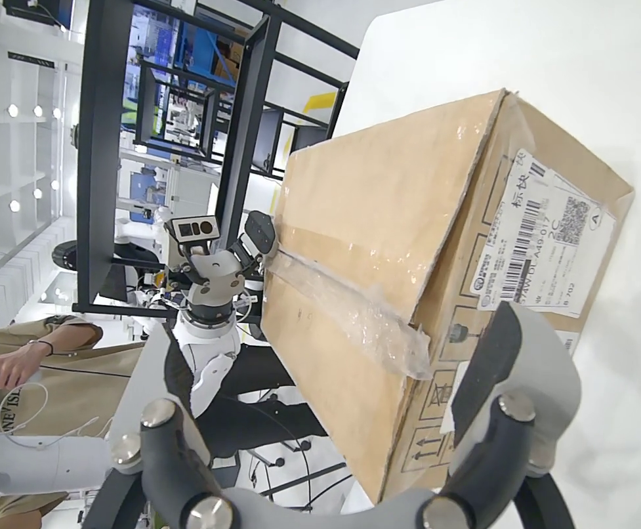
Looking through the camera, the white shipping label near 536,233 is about 0.172 m away.
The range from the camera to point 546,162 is 0.163 m.
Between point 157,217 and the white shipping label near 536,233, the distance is 1.804 m.
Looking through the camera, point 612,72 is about 0.227 m away.
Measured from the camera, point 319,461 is 1.546 m away.
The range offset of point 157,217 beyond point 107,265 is 0.687 m.
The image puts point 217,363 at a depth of 0.482 m.
